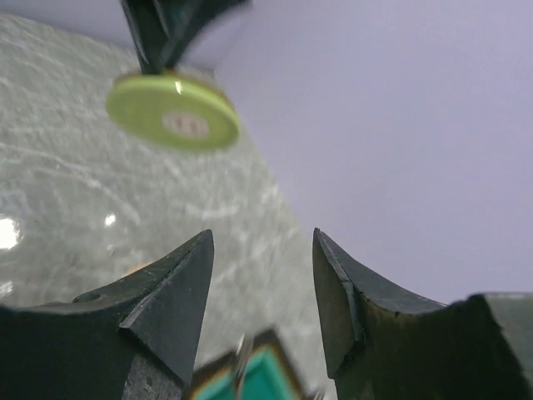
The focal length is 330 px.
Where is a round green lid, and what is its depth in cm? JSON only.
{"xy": [172, 110], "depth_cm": 24.9}
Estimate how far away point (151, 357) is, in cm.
7.7
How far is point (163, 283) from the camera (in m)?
0.086
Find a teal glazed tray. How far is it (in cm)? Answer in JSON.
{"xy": [271, 375], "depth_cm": 49.3}
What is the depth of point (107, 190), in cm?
51.4
